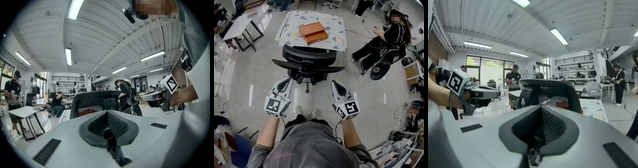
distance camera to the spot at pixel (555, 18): 1.28 m.
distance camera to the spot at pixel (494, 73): 4.47 m.
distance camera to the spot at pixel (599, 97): 1.94 m.
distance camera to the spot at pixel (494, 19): 1.30 m.
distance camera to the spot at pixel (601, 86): 1.88 m.
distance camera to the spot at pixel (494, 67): 4.38 m.
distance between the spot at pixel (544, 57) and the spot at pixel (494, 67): 3.73 m.
